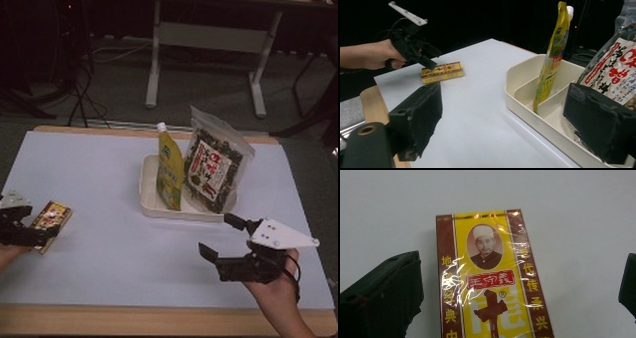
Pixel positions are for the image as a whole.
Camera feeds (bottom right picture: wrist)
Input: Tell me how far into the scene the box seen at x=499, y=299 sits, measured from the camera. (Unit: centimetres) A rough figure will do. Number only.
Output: 12
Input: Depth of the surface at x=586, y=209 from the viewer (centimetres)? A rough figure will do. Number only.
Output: 18
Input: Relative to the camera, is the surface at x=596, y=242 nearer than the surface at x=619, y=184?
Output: yes
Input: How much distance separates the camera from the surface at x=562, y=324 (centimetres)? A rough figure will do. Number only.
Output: 14
